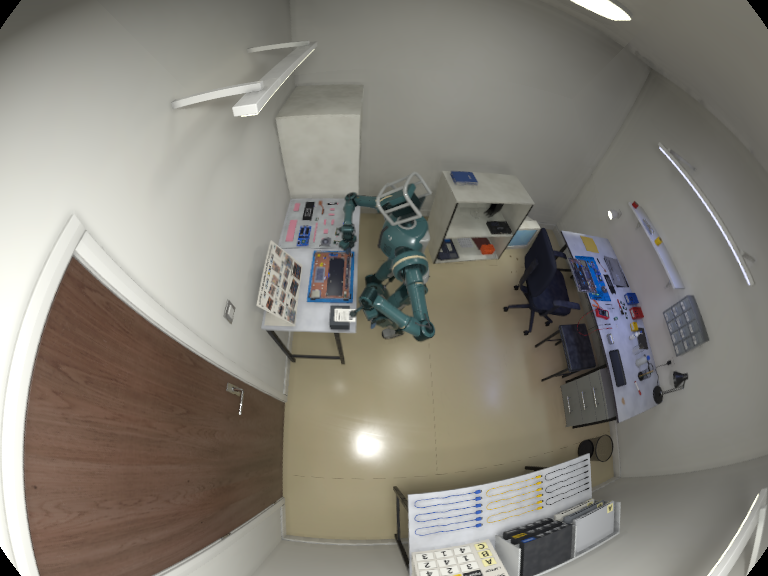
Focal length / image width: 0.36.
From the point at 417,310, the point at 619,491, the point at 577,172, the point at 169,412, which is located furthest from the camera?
the point at 577,172

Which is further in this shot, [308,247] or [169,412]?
[308,247]

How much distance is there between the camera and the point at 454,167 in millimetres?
2568

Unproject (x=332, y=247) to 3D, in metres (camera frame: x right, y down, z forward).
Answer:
(-0.344, -0.270, 1.829)

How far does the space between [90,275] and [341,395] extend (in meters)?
1.979

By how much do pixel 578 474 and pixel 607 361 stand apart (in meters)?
0.898

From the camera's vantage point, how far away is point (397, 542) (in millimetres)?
1381

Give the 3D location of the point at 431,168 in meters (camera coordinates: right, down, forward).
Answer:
(0.474, -1.193, 2.588)

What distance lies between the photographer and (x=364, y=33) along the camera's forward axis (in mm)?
1428

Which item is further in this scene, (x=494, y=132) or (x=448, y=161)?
(x=448, y=161)

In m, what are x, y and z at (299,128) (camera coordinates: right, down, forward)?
(-0.542, -1.024, 1.536)

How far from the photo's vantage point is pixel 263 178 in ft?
4.803

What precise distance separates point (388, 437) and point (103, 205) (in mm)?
2189

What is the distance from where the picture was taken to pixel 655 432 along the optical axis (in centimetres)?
140.8

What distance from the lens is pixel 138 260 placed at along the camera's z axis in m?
0.537

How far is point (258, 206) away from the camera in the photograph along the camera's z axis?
4.720ft

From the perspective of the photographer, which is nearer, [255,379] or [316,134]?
[255,379]

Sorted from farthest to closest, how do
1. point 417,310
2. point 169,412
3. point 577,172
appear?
point 577,172, point 417,310, point 169,412

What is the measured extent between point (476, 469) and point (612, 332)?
1.583 m

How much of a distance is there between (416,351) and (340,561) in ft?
5.822

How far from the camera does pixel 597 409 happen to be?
1.660m

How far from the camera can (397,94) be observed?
1.901 meters

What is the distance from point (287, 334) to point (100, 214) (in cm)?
189.4
